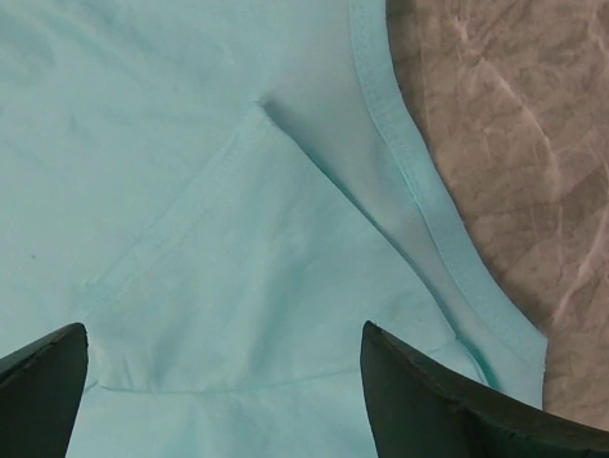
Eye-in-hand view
The cloth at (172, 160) closer than 0.33 m to the fingertips?
(1) No
(2) Yes
2
